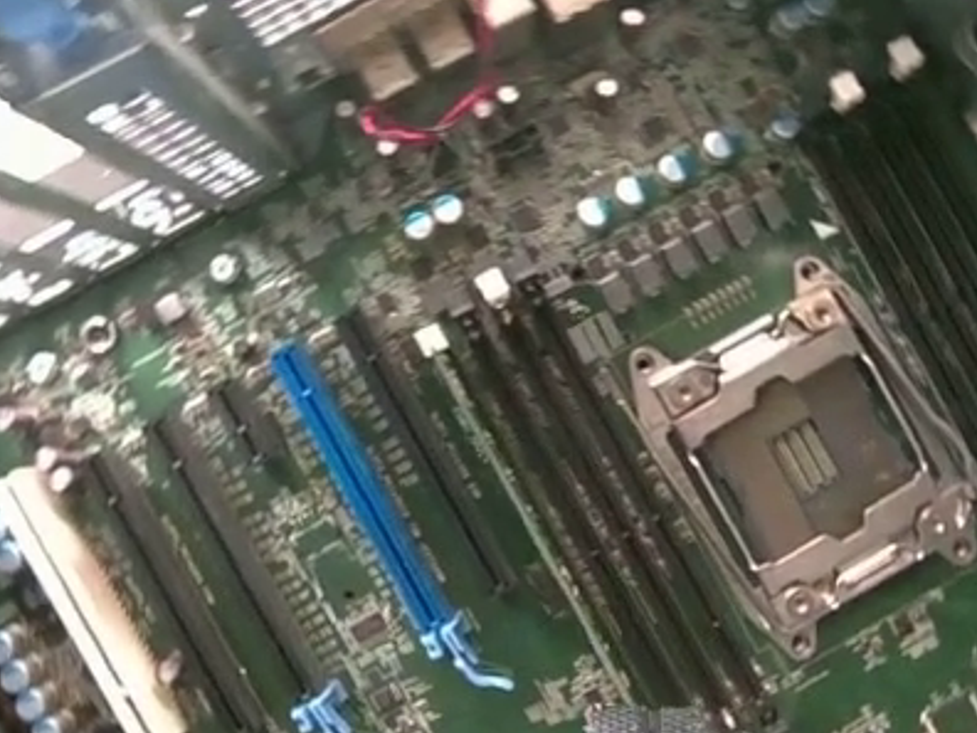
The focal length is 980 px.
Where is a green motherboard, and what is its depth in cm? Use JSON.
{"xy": [386, 447], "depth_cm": 28.2}
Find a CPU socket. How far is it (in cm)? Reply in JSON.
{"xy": [825, 465], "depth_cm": 28.9}
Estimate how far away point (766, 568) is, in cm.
28.2
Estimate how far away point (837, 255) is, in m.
0.290
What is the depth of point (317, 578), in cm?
28.1
